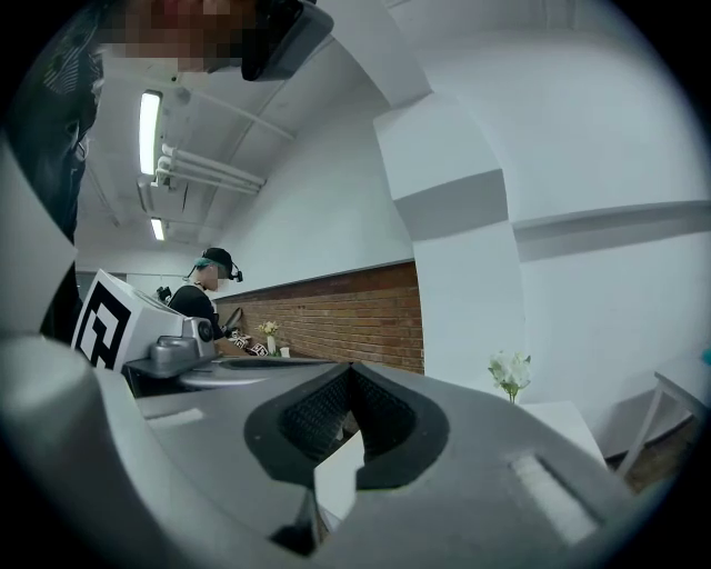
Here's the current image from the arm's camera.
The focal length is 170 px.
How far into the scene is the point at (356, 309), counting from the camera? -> 1096 mm
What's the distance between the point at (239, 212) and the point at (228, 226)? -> 690 mm
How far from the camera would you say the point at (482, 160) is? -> 392 mm
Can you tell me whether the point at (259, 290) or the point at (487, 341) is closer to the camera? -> the point at (487, 341)
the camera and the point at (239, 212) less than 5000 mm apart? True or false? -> true
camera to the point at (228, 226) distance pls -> 2692 mm
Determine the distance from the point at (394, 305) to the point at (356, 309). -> 277 mm
